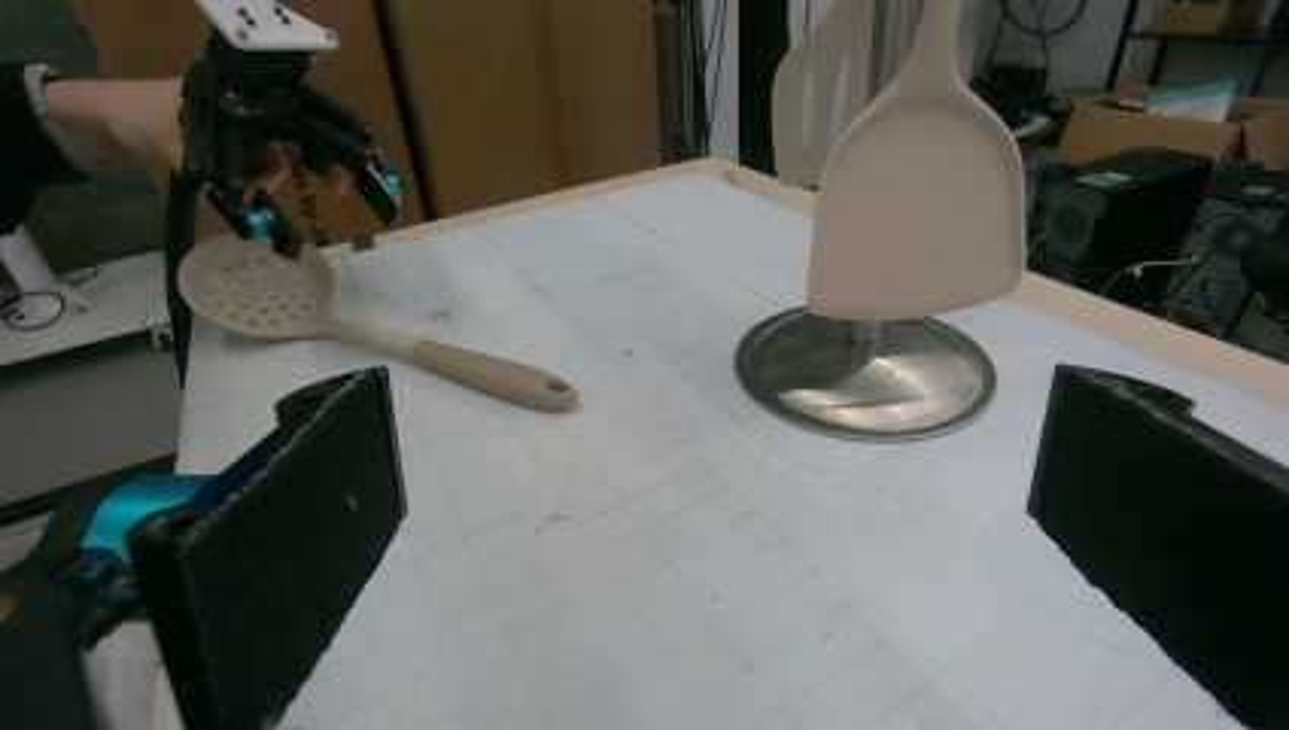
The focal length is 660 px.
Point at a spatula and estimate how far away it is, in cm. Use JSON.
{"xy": [919, 205], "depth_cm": 28.9}
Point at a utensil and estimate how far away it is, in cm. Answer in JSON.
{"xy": [262, 293], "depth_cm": 48.0}
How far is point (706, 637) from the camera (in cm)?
24.9
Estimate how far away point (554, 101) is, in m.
1.916
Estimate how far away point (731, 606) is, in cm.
25.9
